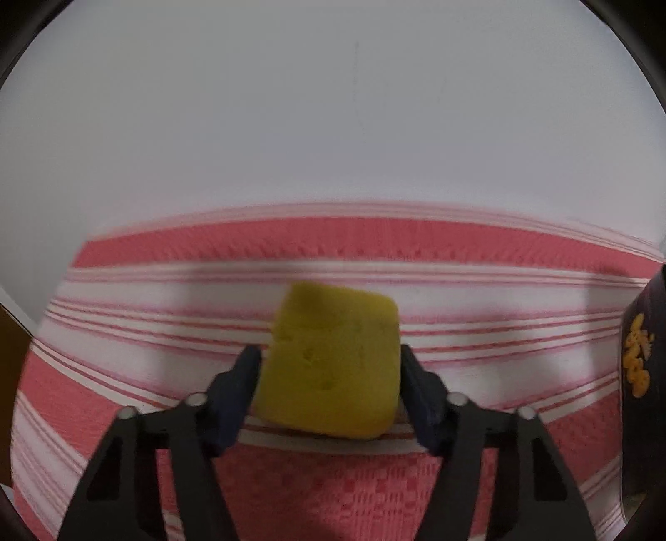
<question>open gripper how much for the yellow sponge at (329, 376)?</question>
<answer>approximately 0.049 meters</answer>
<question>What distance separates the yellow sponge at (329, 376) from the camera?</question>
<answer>approximately 0.086 meters</answer>
